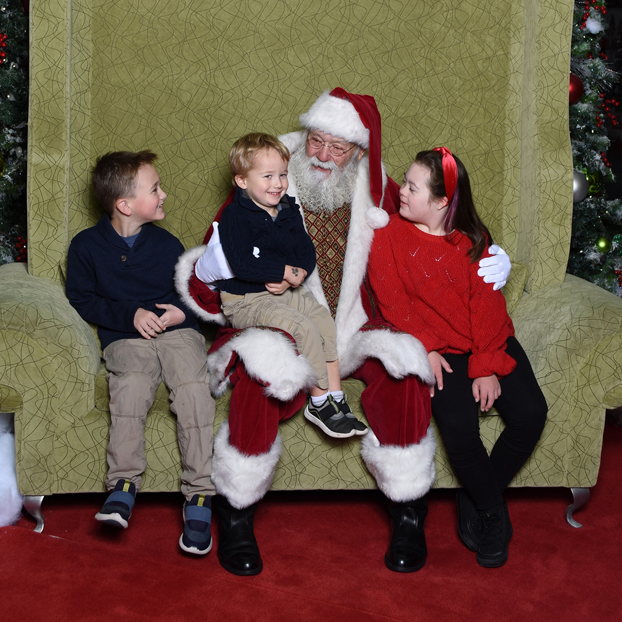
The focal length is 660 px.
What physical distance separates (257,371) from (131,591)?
691mm

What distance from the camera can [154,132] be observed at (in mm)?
2586

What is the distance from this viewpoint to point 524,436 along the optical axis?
82.1 inches

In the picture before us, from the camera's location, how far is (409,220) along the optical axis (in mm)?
2268

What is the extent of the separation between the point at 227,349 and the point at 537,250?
4.32 ft

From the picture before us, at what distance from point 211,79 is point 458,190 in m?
1.09

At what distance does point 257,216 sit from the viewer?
6.89 ft

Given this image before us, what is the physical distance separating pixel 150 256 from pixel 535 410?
1.36 meters

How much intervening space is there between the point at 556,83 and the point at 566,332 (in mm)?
1046

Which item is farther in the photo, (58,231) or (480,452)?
(58,231)

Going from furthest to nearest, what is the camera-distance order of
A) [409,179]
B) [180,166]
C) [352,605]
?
1. [180,166]
2. [409,179]
3. [352,605]

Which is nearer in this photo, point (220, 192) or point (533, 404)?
point (533, 404)

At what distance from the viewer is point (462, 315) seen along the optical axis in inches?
85.6

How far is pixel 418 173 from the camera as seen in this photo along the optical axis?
7.11 ft

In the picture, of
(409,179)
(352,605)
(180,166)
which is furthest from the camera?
(180,166)

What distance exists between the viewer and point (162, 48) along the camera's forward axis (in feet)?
8.43

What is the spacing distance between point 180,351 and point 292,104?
44.7 inches

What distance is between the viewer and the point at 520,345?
7.62ft

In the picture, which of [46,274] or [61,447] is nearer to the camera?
[61,447]

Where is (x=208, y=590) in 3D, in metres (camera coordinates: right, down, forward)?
(-0.28, 0.77, 1.84)

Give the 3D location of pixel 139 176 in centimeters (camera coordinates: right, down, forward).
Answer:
(-57, -44, 219)

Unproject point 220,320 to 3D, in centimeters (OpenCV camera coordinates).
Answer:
(-30, 3, 224)

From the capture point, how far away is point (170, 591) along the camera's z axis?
6.00 ft
